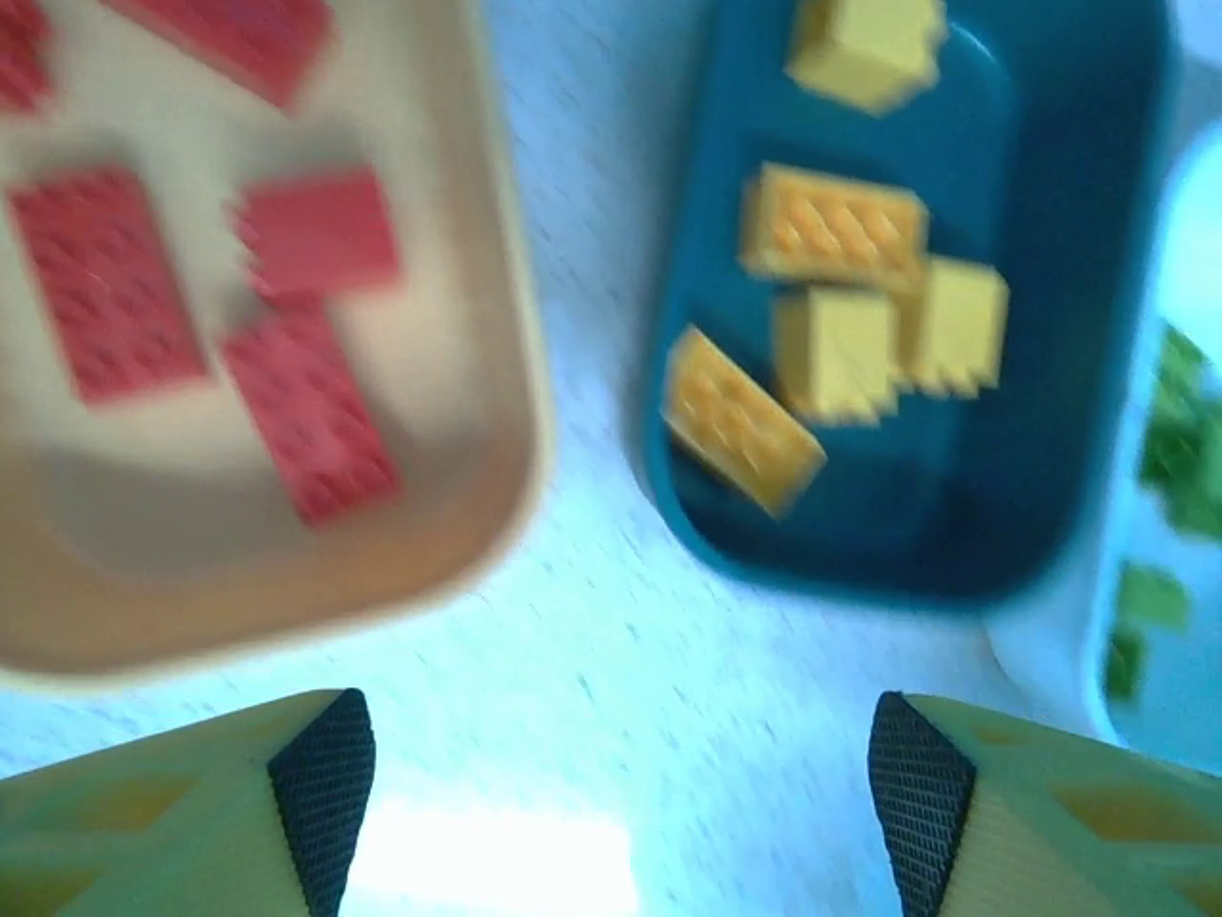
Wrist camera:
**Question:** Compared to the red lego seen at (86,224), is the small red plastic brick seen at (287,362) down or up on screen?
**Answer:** down

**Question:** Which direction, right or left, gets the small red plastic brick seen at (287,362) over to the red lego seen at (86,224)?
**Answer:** left

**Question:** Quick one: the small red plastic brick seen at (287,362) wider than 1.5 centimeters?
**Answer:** yes

